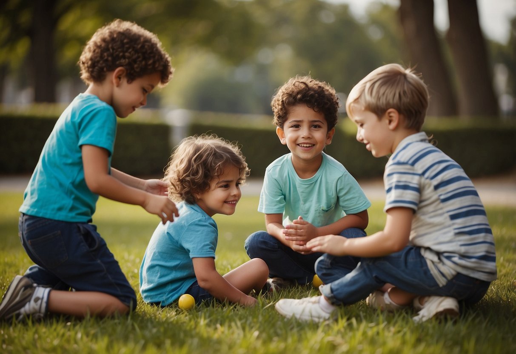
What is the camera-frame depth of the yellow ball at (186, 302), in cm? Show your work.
Edges: (178, 302), (195, 302)
True size across the view ≈ 10.5 cm
Size in pixels = 195 − 178 = 17 px
Focal length ≈ 490 px
Distance = focal length × true size ÷ size in pixels = 490 × 10.5 ÷ 17 = 302.6 cm
